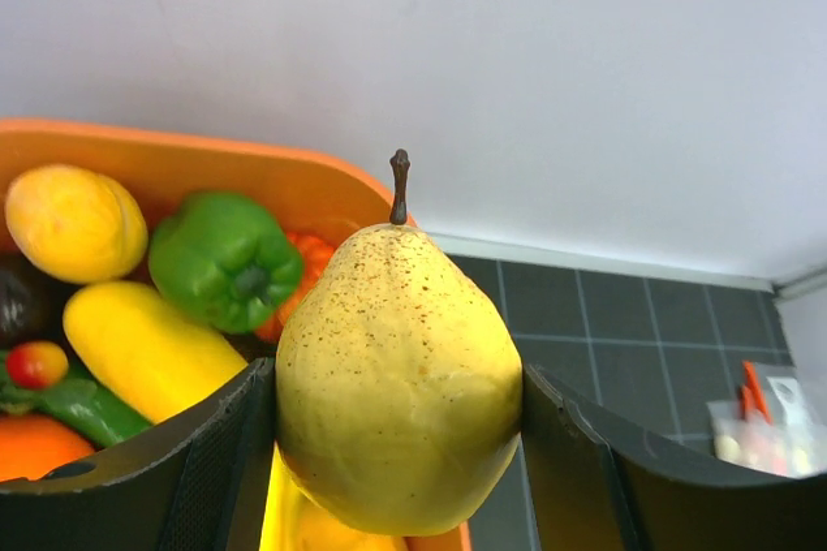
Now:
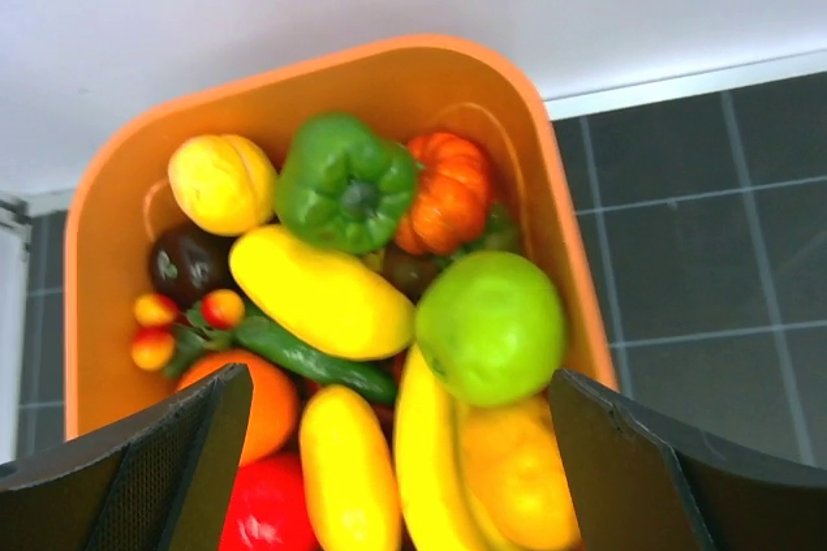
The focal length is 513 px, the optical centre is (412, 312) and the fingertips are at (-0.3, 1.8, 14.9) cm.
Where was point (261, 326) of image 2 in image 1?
[84, 392]
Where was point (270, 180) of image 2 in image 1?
[142, 237]
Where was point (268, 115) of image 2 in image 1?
[155, 172]
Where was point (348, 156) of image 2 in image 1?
[259, 244]
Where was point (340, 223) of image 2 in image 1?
[226, 301]
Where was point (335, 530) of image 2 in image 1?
out of view
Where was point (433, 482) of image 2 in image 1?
out of view
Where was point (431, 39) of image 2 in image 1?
[341, 164]
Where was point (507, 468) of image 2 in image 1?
out of view
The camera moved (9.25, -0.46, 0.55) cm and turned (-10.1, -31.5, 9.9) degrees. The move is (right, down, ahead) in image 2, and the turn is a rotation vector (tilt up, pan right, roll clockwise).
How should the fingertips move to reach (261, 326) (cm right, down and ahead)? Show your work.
Same point in image 1: (84, 392)
Lens distortion: small
Without the rotation = (84, 392) rotated by (10.1, 31.5, -9.9) degrees = (411, 318)
Parallax in x = 411 - 261 = 150 px
Pixels from centre = 411 - 412 = -1 px
Depth = (focal length * move right - pixels from centre * move ahead) / parallax = (513 * 9.25 - (-1) * 0.55) / 150 = (4745.25 - (-0.55)) / 150 = 4745.8 / 150 = 31.6 cm
Right of the camera = (x - centre x) * depth / focal length = (261 - 412) * 31.6 / 513 = -9.3 cm
Down from the camera = (y - centre y) * depth / focal length = (326 - 312) * 31.6 / 513 = 0.9 cm
Offset = (right, down, depth) - fingertips = (-9.3, 0.9, 31.6) - (-0.3, 1.8, 14.9) = (-9.0, -0.9, 16.7) cm
Between the fingers? no
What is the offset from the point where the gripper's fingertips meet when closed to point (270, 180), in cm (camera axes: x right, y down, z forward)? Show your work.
Same point in image 1: (142, 237)
Lens distortion: small
Without the rotation = (142, 237) rotated by (10.1, 31.5, -9.9) degrees = (426, 175)
Parallax in x = 426 - 270 = 156 px
Pixels from centre = 426 - 412 = 14 px
Depth = (focal length * move right - pixels from centre * move ahead) / parallax = (513 * 9.25 - 14 * 0.55) / 156 = (4745.25 - 7.7) / 156 = 4737.55 / 156 = 30.4 cm
Right of the camera = (x - centre x) * depth / focal length = (270 - 412) * 30.4 / 513 = -8.4 cm
Down from the camera = (y - centre y) * depth / focal length = (180 - 312) * 30.4 / 513 = -7.8 cm
Offset = (right, down, depth) - fingertips = (-8.4, -7.8, 30.4) - (-0.3, 1.8, 14.9) = (-8.1, -9.6, 15.5) cm
Between the fingers? no
